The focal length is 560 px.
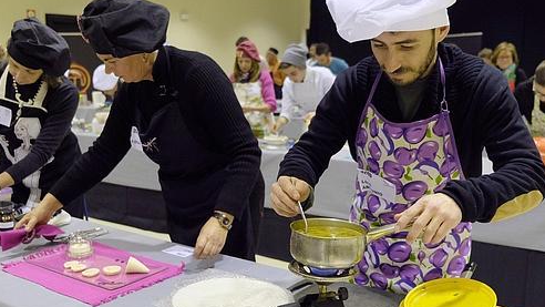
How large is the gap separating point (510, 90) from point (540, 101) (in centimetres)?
277

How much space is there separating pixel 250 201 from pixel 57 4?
22.5 feet

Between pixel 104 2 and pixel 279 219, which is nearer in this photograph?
pixel 104 2

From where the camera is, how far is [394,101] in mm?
1274

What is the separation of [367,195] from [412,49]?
1.28 ft

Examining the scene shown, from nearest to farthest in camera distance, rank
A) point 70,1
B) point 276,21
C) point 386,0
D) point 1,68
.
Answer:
1. point 386,0
2. point 1,68
3. point 70,1
4. point 276,21

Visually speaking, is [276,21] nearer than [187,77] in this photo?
No

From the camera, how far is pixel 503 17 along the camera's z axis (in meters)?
9.73

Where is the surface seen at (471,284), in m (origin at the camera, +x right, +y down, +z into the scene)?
(0.37, 0.24, 1.06)

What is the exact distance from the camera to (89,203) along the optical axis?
431cm

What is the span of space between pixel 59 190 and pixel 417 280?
39.6 inches

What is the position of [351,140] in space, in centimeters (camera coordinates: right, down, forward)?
(20, -3, 140)

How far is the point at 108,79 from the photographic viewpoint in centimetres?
487

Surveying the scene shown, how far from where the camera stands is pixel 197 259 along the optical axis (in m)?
1.44

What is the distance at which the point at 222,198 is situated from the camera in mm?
1427

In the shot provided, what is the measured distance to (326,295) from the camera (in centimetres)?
94

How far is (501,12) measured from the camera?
9.72 m

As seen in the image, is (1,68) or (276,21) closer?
(1,68)

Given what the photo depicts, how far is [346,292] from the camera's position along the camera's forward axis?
968 mm

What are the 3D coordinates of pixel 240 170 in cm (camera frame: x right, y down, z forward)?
(-8, 4, 147)

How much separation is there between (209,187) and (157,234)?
8.32 ft

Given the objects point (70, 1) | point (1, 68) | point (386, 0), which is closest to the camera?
point (386, 0)

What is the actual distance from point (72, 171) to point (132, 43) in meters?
0.51
